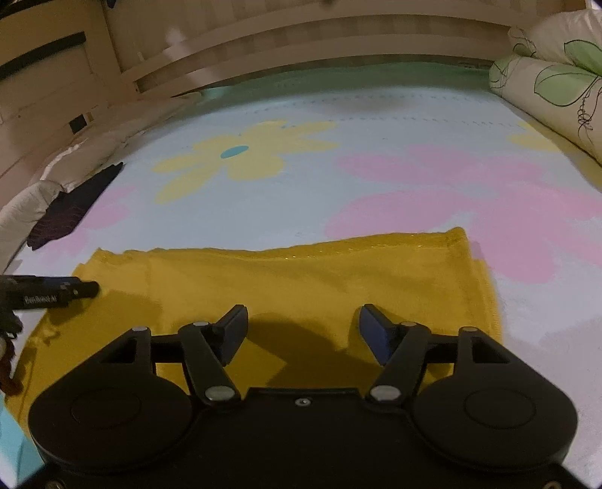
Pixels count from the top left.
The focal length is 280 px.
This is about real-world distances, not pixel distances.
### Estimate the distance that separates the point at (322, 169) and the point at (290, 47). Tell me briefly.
About 73.7 centimetres, straight-line.

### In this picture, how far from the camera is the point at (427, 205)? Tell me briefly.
Maybe 23.3 centimetres.

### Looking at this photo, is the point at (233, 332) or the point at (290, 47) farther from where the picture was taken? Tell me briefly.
Looks like the point at (290, 47).

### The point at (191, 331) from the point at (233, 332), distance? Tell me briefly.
Just about 3.0 centimetres.

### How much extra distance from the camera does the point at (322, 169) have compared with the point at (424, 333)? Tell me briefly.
Something like 23.2 centimetres.

